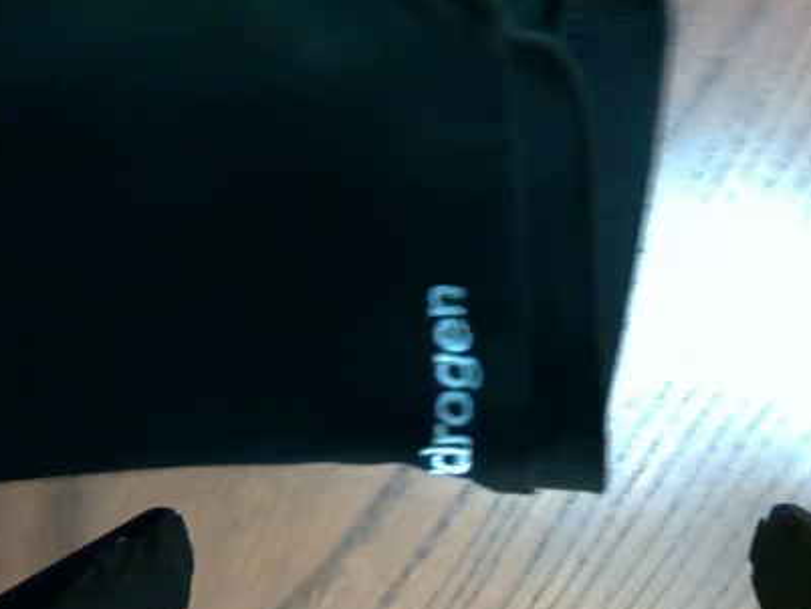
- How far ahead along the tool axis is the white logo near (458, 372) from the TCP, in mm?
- Approximately 34 mm.
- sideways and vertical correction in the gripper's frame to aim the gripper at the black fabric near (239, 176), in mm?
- Left: 42 mm; up: 42 mm.
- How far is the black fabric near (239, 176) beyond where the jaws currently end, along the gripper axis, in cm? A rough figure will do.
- Approximately 5 cm.
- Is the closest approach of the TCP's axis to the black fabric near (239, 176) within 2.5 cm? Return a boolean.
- False
